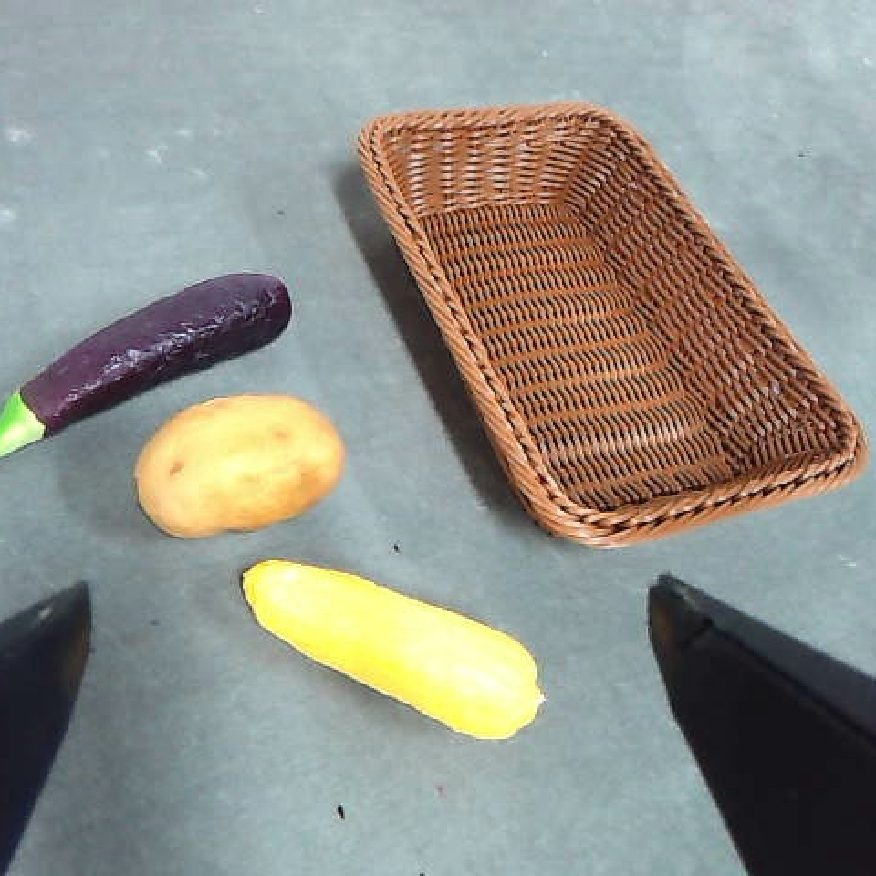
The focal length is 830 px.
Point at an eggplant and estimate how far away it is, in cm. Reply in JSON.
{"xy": [148, 347], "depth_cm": 41.0}
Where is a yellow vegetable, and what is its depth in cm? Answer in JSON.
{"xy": [391, 646], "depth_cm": 34.0}
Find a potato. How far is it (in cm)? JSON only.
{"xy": [239, 464], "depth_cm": 35.9}
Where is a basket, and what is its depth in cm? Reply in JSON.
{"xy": [608, 312], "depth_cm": 52.5}
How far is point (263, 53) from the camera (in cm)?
62.6
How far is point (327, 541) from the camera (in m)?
0.406
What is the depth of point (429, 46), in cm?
67.8
